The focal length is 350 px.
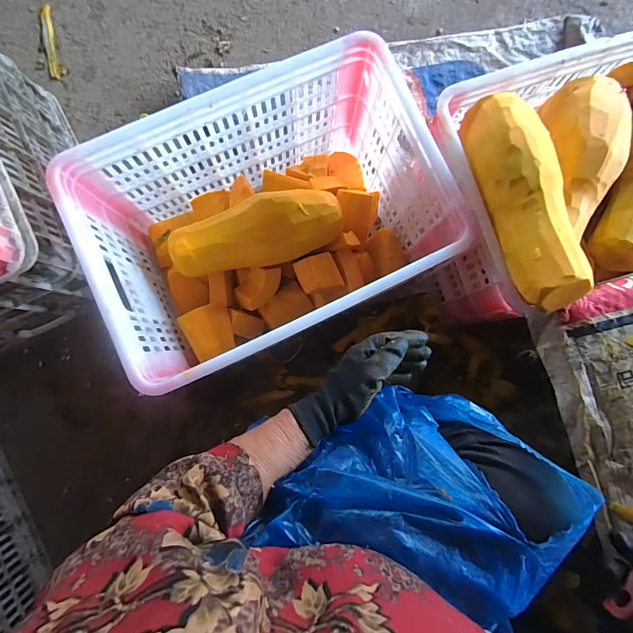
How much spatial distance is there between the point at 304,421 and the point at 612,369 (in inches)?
15.35

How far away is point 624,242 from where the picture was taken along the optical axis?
49.7 cm

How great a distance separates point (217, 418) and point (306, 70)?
2.060 feet

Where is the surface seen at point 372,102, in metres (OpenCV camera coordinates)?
(0.091, -0.349, 0.577)

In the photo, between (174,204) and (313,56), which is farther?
(174,204)

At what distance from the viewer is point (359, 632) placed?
0.196 meters

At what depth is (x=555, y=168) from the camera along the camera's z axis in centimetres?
45.2

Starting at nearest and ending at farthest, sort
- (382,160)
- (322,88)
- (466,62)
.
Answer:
(322,88)
(382,160)
(466,62)

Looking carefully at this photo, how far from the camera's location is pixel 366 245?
2.302 feet

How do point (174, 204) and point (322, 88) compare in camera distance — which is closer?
point (322, 88)

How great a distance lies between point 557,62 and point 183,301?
713mm

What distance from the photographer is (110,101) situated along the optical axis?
756 millimetres

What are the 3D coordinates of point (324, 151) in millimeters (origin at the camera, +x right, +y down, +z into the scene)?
(17, -348, 744)

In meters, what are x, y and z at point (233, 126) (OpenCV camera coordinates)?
(-0.128, -0.294, 0.547)

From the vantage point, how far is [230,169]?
0.643 meters

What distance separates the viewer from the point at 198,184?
2.115 ft

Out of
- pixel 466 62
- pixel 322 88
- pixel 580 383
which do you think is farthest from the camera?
pixel 466 62

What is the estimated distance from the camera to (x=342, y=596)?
21.2cm

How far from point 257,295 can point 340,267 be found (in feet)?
0.548

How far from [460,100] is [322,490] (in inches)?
21.73

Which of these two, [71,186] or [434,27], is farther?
[434,27]

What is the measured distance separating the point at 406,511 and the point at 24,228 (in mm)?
571

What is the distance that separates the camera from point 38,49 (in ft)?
2.512
